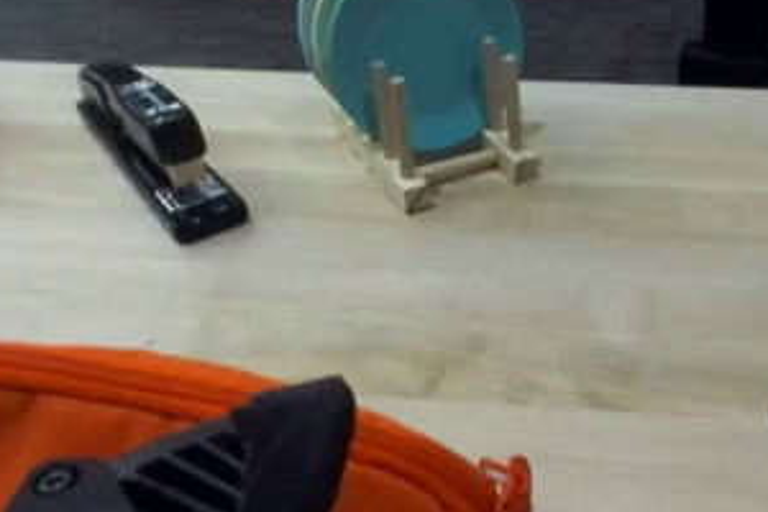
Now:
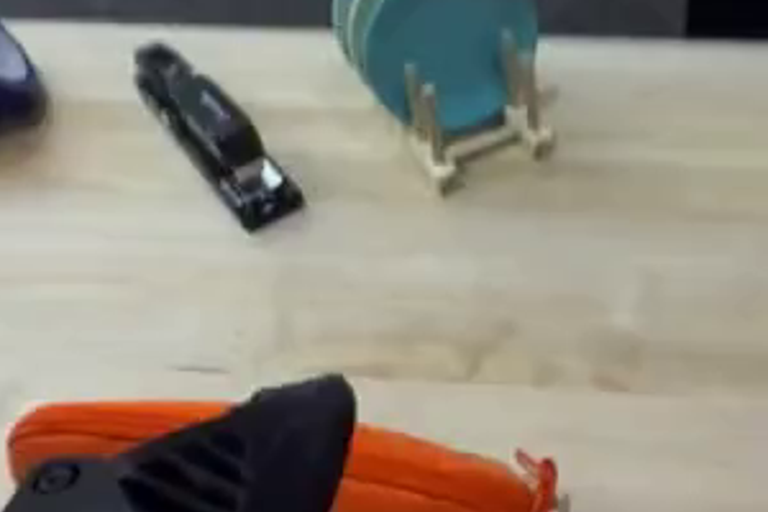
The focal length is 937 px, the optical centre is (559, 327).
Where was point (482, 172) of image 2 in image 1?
[456, 193]
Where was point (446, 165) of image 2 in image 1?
[415, 180]
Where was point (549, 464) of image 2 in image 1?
[520, 462]
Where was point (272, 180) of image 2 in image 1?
[214, 190]
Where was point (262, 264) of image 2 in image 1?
[192, 277]
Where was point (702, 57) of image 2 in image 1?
[699, 97]
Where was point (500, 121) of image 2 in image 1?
[478, 146]
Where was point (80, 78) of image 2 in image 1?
[18, 106]
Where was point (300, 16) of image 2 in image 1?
hidden
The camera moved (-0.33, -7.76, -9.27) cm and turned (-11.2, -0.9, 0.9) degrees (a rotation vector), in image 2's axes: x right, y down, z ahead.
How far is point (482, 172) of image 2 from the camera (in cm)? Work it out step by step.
Same point in image 1: (456, 193)
Lens distortion: small
Without the rotation = (456, 193) rotated by (11.2, 0.9, -0.9) degrees = (463, 0)
Shift in y = 0 - 172 = -172 px
Pixels from centre = 0 - 327 = -327 px
Depth = (focal length * move down - pixels from centre * move ahead) / shift = (937 * (-7.76) - (-327) * (-9.27)) / (-172) = (-7271.12 - 3031.29) / (-172) = -10302.41 / (-172) = 59.9 cm
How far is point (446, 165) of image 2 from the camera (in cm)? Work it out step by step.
Same point in image 1: (415, 180)
Lens distortion: small
Without the rotation = (415, 180) rotated by (11.2, 0.9, -0.9) degrees = (419, -13)
Shift in y = -13 - 165 = -178 px
Pixels from centre = -13 - 327 = -340 px
Depth = (focal length * move down - pixels from centre * move ahead) / shift = (937 * (-7.76) - (-340) * (-9.27)) / (-178) = (-7271.12 - 3151.8) / (-178) = -10422.92 / (-178) = 58.6 cm
